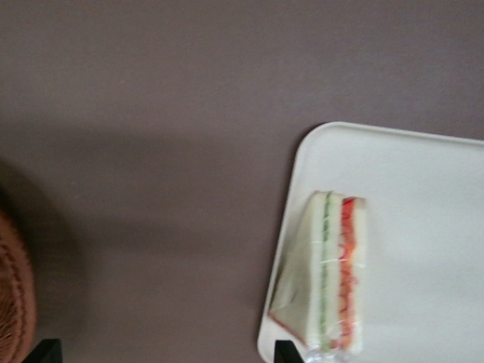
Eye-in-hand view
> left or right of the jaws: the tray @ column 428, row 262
right
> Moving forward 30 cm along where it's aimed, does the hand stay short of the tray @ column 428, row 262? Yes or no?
No.
